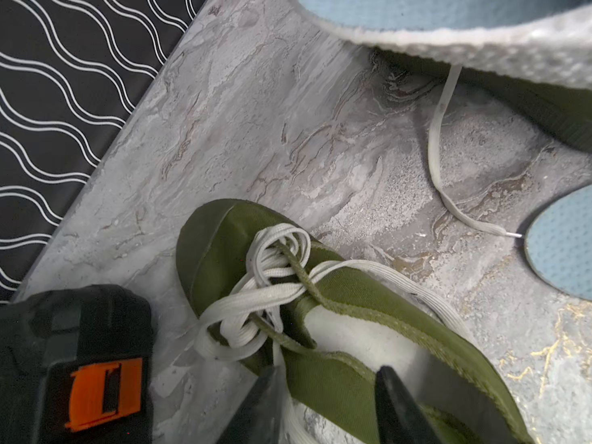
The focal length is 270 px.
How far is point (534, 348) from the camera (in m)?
0.183
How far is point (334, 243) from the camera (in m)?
0.234
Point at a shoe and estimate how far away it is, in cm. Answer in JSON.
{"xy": [291, 307], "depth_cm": 14.6}
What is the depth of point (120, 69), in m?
0.342
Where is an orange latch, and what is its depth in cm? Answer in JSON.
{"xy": [89, 415], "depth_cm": 17.7}
